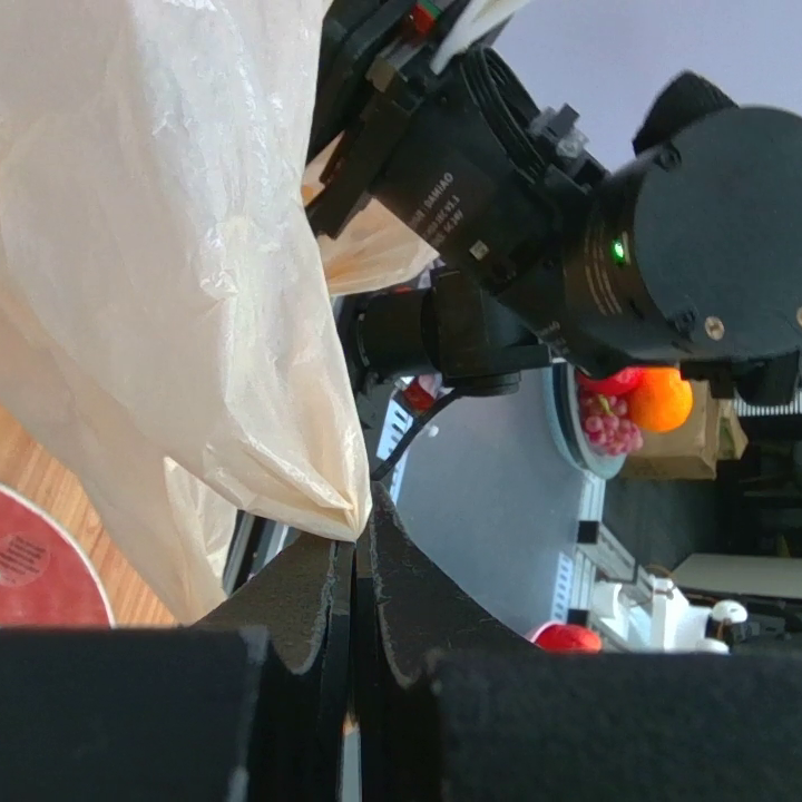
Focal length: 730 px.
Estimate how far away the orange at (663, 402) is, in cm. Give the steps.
True span ≈ 6.8 cm
Edges: (638, 385), (688, 418)
Span in the image = √((688 - 638)² + (418 - 385)²) = 60 px
Distance from the camera = focal length × true span / span in the image = 730 × 6.8 / 60 = 82.7 cm
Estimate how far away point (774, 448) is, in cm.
487.8
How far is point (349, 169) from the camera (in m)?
0.224
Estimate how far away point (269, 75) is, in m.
0.115
